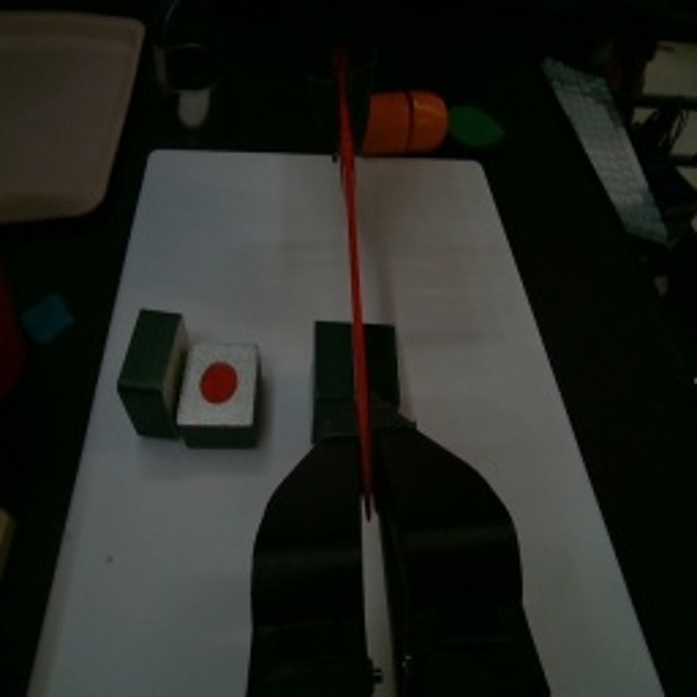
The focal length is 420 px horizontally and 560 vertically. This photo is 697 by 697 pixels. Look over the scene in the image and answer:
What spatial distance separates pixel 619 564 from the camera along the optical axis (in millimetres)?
198

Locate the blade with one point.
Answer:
(355, 262)

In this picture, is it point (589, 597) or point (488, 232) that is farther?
point (488, 232)

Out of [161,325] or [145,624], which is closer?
[145,624]

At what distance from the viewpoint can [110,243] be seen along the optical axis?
0.929 ft

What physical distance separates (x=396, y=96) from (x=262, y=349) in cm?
19.5

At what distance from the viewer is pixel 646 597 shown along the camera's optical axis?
191 mm

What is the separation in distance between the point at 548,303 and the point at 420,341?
0.313ft

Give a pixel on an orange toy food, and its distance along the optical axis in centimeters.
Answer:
[409,121], 33.1 centimeters

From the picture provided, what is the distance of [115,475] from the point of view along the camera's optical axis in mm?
204

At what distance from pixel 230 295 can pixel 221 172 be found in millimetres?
100

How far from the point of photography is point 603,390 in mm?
247

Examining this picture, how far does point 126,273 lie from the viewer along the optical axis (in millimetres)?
270

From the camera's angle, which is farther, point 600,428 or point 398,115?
point 398,115

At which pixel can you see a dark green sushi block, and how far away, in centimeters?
[333, 366], 21.0 centimeters

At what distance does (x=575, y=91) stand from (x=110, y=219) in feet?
2.141

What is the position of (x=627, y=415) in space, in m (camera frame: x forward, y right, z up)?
(0.240, 0.160, -0.029)

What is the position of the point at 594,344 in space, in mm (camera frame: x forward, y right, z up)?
(265, 155, 2)

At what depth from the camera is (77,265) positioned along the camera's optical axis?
0.272 metres

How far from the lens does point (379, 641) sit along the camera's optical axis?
0.574 feet
